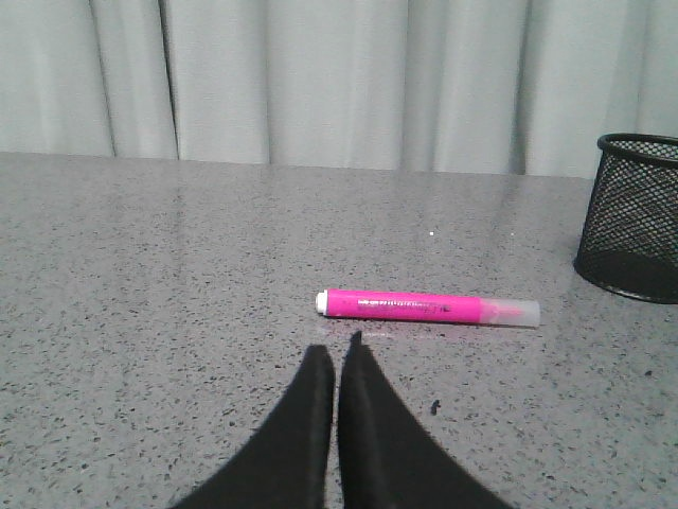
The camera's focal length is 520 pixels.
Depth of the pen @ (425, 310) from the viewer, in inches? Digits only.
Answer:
12.2
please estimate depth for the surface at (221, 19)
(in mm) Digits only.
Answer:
557
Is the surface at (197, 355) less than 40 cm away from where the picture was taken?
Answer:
yes
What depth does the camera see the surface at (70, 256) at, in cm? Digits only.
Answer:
37.3
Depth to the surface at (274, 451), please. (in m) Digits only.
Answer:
0.072
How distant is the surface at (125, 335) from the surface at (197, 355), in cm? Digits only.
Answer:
4.5
